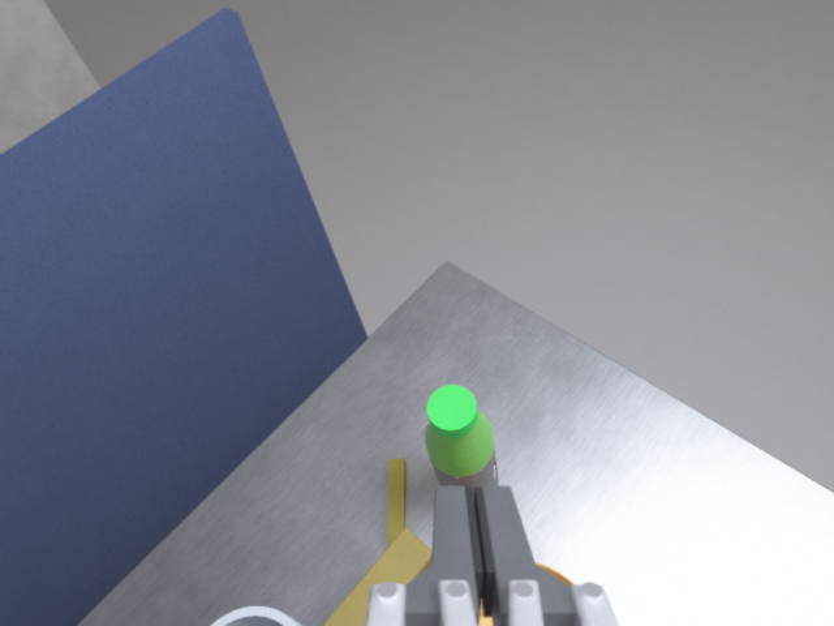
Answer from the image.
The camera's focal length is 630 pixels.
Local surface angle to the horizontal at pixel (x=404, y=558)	0 degrees
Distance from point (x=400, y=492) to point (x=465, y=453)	11.8 centimetres
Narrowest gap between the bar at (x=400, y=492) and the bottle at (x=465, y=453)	2.9 centimetres
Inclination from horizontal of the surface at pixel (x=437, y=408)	0 degrees
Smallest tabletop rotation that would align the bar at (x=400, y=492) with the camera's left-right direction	90 degrees
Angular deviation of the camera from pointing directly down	35 degrees
